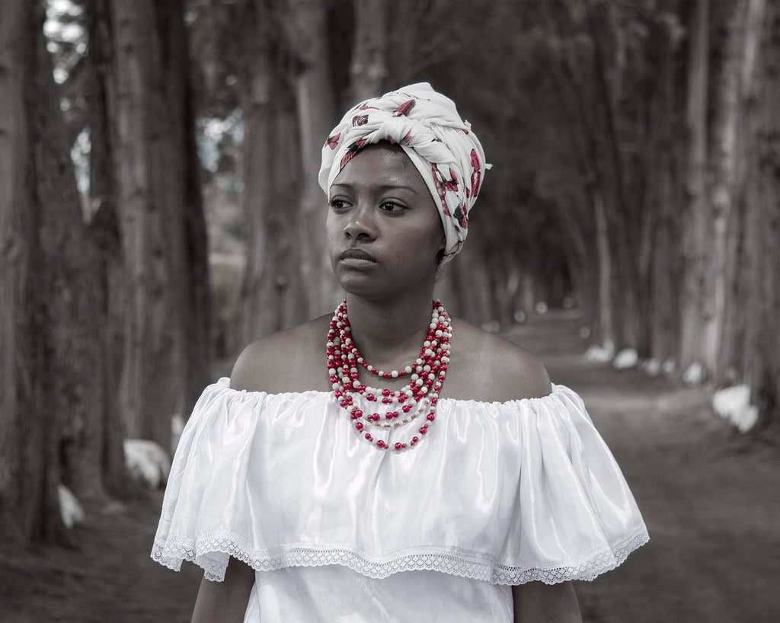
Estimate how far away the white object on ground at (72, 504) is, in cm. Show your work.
Opposite edges: (60, 484), (71, 528)
Physical span ≈ 27.9 cm
Span in the image = sqrt((71 - 60)^2 + (528 - 484)^2) = 45 px
Focal length ≈ 1180 px
Depth = focal length * physical span / span in the image = 1180 * 27.9 / 45 = 731.6 cm
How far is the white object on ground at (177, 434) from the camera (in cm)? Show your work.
Opposite edges: (176, 413), (175, 452)
Physical span ≈ 32.3 cm
Span in the image = sqrt((176 - 175)^2 + (452 - 413)^2) = 39 px
Depth = focal length * physical span / span in the image = 1180 * 32.3 / 39 = 977.3 cm
